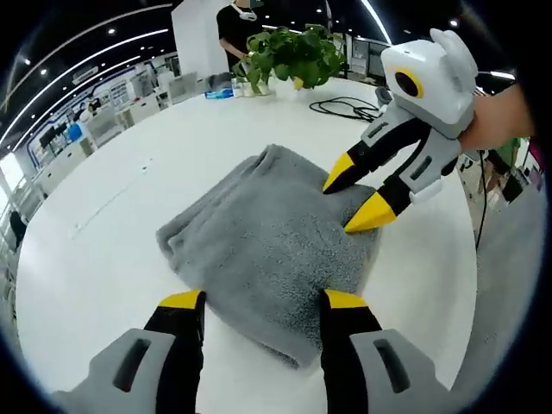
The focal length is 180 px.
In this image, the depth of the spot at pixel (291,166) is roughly 21 cm.
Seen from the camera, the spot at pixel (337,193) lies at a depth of 19 cm.
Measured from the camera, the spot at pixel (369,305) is 13 cm away.
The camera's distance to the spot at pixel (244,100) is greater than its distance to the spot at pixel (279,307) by 48 cm.
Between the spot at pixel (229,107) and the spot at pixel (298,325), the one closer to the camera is the spot at pixel (298,325).
